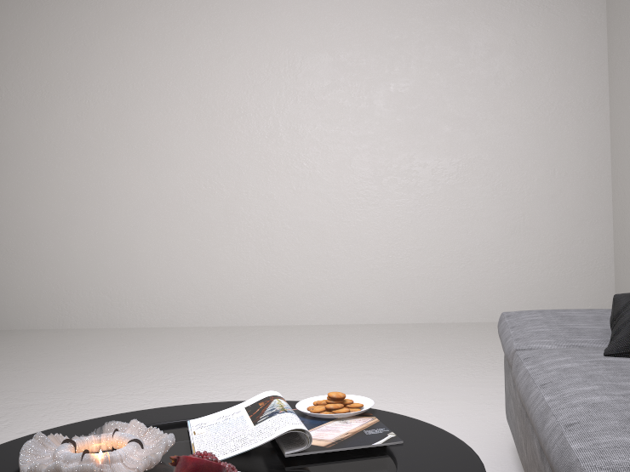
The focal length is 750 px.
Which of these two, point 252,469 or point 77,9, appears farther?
point 77,9

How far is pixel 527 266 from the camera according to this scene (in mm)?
5837

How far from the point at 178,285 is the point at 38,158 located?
5.24ft

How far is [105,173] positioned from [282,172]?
1490 millimetres

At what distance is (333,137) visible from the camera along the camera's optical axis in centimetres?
604

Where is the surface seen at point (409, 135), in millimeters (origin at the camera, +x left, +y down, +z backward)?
(-748, -799, -5947)

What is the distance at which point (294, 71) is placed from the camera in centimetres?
608

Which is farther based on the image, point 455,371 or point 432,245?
point 432,245

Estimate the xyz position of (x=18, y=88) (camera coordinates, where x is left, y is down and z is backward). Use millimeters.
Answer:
(2485, -1245, -6442)

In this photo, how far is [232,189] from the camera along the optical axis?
6182 mm

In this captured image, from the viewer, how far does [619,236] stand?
5.54 meters

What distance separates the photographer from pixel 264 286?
20.2 ft

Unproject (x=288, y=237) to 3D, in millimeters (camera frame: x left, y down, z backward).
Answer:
(215, 13, -6125)

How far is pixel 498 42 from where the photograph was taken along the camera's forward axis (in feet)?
19.1

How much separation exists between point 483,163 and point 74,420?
368cm

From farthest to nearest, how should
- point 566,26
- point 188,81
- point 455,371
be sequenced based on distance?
1. point 188,81
2. point 566,26
3. point 455,371

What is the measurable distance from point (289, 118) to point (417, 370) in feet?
8.75

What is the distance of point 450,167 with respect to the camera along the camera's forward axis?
233 inches

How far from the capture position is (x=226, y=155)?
6.18 meters

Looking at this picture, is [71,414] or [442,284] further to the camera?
[442,284]

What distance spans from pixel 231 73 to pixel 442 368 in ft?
10.4

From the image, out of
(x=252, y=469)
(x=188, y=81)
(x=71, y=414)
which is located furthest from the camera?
(x=188, y=81)

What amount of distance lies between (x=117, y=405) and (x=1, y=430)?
54cm
